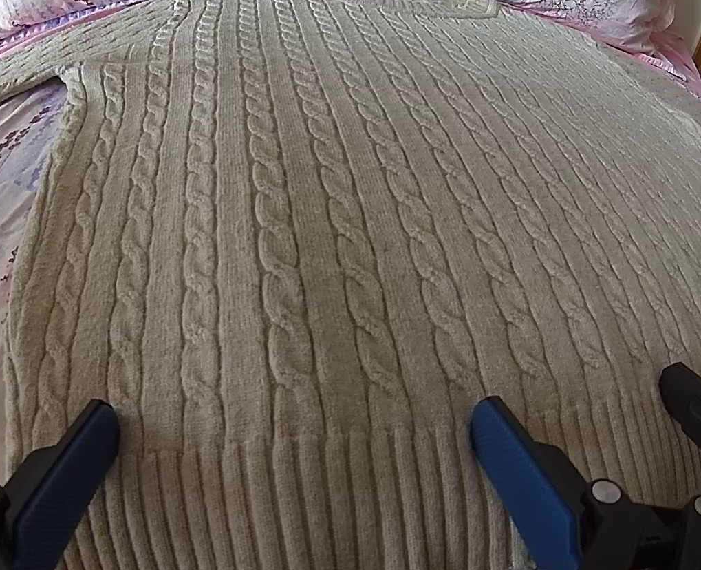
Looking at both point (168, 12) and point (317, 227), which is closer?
point (317, 227)

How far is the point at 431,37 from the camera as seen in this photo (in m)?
0.268

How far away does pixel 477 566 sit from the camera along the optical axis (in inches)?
3.50

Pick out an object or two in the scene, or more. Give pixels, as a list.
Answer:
- beige cable-knit sweater [300, 225]

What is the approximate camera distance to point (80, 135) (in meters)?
0.165

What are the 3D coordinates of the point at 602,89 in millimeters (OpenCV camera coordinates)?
(205, -152, 267)

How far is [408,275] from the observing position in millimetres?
136

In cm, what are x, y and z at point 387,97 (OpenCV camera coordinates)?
(2.1, -9.5, 20.2)

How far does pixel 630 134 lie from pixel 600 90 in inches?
2.48

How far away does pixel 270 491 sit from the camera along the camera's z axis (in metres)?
0.093

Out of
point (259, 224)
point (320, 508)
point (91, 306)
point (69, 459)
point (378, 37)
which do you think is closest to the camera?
point (69, 459)

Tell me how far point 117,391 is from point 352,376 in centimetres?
6.6

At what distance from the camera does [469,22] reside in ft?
1.017

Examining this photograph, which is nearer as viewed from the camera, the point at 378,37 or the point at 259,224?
the point at 259,224

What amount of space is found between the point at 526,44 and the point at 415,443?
34.2 centimetres

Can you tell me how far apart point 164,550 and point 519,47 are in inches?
14.99

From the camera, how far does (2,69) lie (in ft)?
0.762

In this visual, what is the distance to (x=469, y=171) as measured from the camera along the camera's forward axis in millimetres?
173
